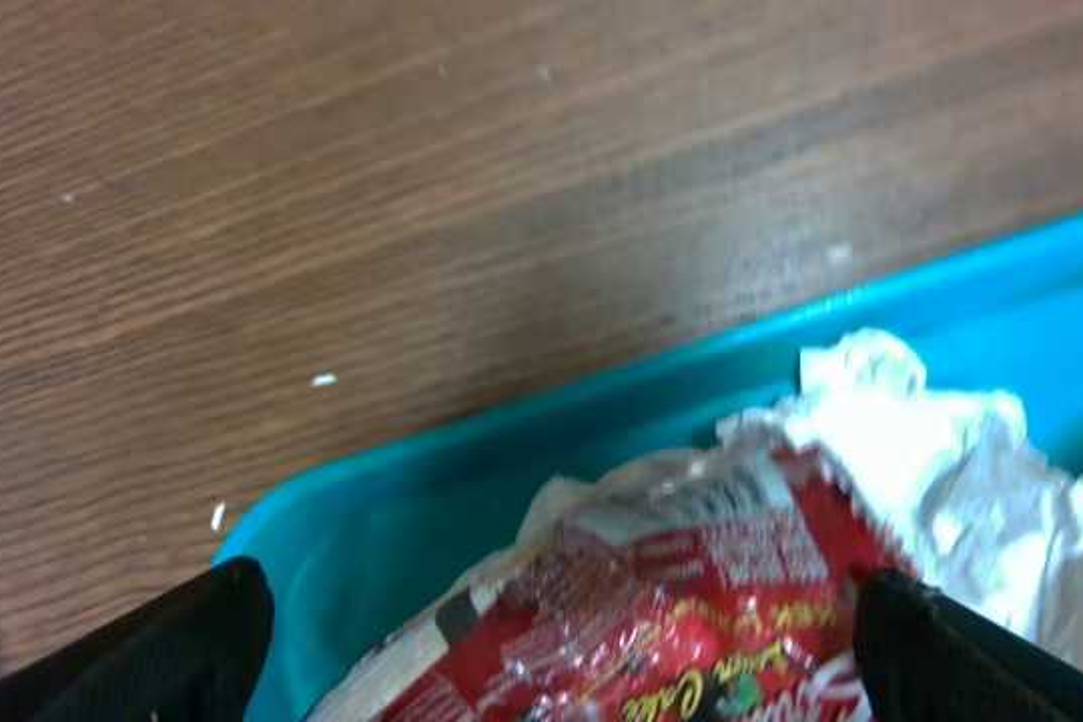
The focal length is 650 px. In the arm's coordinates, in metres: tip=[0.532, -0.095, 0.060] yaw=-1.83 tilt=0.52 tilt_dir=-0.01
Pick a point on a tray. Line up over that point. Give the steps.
Tray: at (1055, 317)
Going straight down, the gripper lands at: (567, 575)
Error right in the image ≈ 0.101 m
Error up in the image ≈ 0.047 m
Image right, in the arm's axes = (cos(yaw), sin(yaw)) = (cos(-1.83), sin(-1.83)) = (-0.256, -0.967)
Image up, in the arm's axes = (-sin(yaw), cos(yaw)) = (0.967, -0.256)
Move = error right * image right + error up * image up = 0.101 * (-0.256, -0.967) + 0.047 * (0.967, -0.256) = (0.020, -0.110) m
Goal = tip + move = (0.532, -0.095) + (0.020, -0.110) = (0.552, -0.205) m
Length of the move = sqrt(0.020^2 + (-0.110)^2) = 0.112 m
Lined up already (within 0.02 m)? 0.112 >= 0.02, so no
